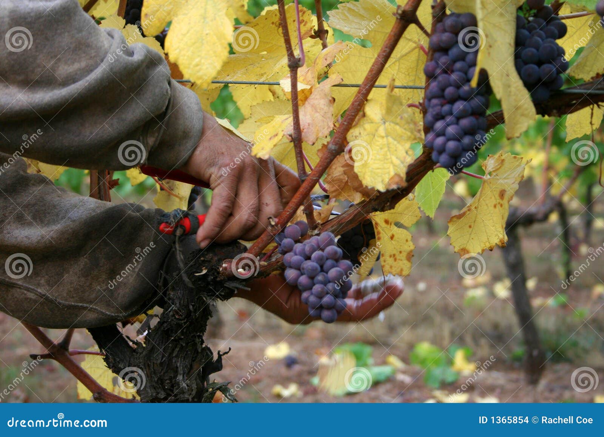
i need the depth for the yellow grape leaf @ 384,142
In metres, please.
0.816 metres
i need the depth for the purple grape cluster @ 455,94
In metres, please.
0.780 metres
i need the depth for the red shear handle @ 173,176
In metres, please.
0.953 metres
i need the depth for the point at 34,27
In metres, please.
0.821 metres
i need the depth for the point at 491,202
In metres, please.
0.934 metres
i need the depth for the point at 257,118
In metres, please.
1.005 metres
